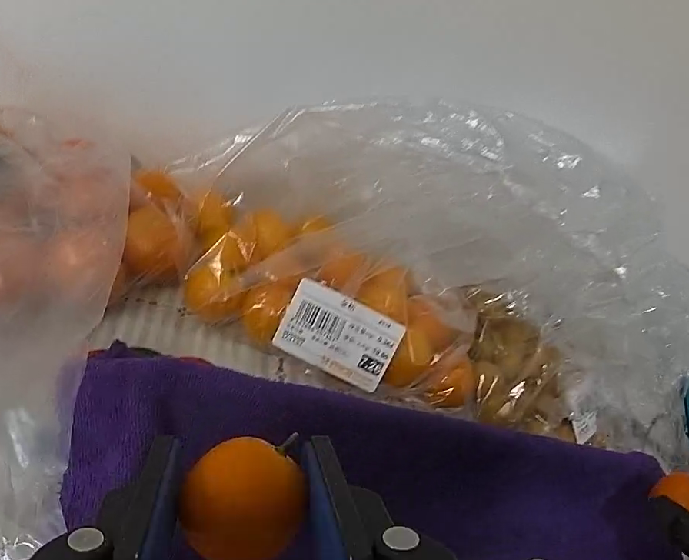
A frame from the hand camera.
- Is it the surface at <209, 11> or the surface at <218, 538> that's farther from the camera?
- It would be the surface at <209, 11>.
- Is it the surface at <524, 82> or the surface at <148, 22> that's farther from the camera?
- It would be the surface at <524, 82>.
- Estimate how far from the lens the surface at <74, 84> is.
- I'd estimate 23.3 cm.
- The surface at <413, 351> closer than 9.7 cm to the lens? (yes/no)
- no
- how far away is the surface at <190, 274> from the camera in this shot
- Looks like 22.5 cm.
